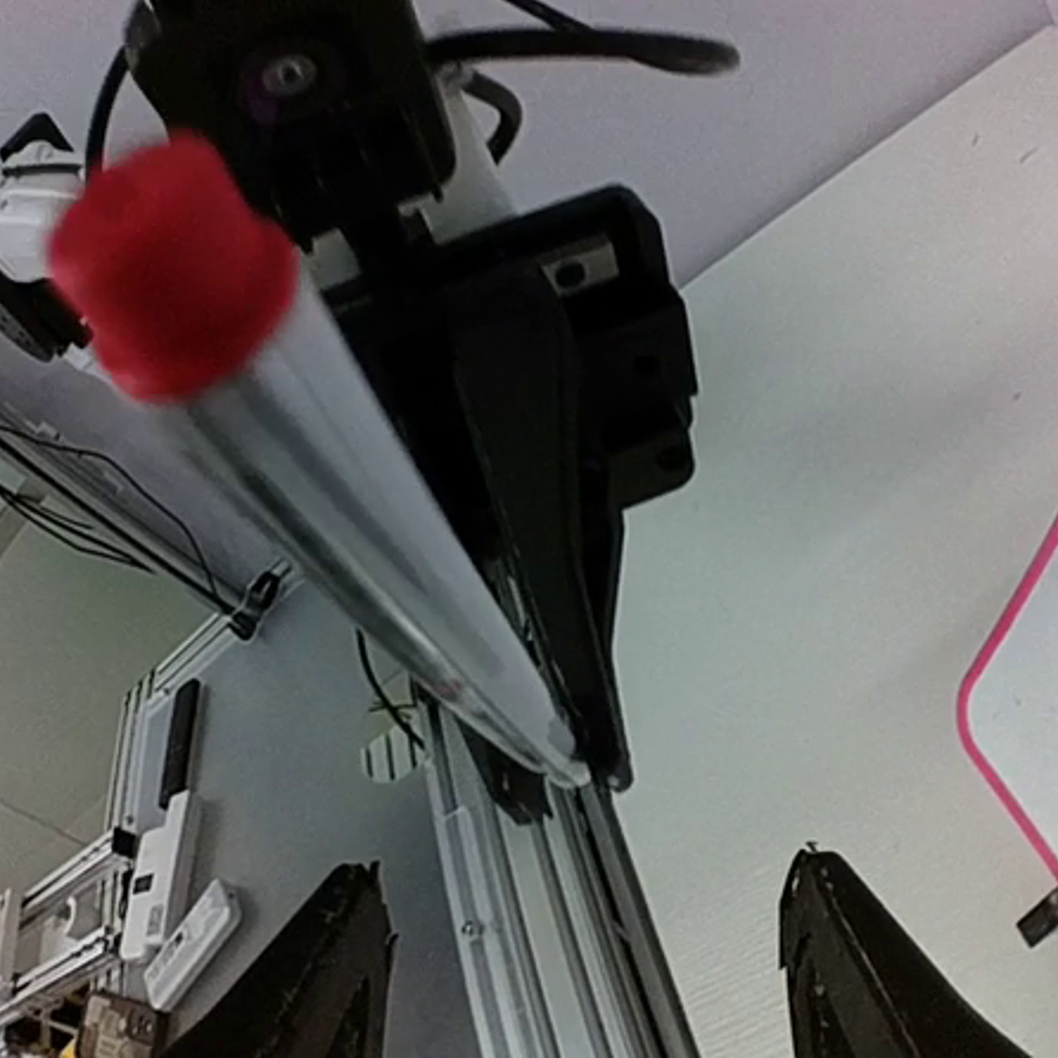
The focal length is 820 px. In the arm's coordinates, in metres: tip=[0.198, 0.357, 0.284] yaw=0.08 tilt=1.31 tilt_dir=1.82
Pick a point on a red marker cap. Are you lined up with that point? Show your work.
Red marker cap: pixel (181, 276)
Where the gripper would land if lowered straight down: (977, 1019)
Offset right in the picture ≈ 0.034 m, after correcting for the viewing angle (in raw pixels, the point is left of the landing spot)
Offset up in the picture ≈ -0.001 m
Picture right, in the arm's axes = (cos(yaw), sin(yaw)) = (cos(0.08), sin(0.08)) = (0.997, 0.080)
Picture up, in the arm's axes = (-sin(yaw), cos(yaw)) = (-0.080, 0.997)
Move = offset right · picture right + offset up · picture up = 0.034 · (0.997, 0.080) + (-0.001) · (-0.080, 0.997) = (0.034, 0.002) m
Goal = tip + move = (0.198, 0.357) + (0.034, 0.002) = (0.232, 0.359) m
Distance to move = √(0.034² + 0.002²) = 0.034 m
Lined up (within 0.02 m)? 0.034 ≥ 0.02, so no
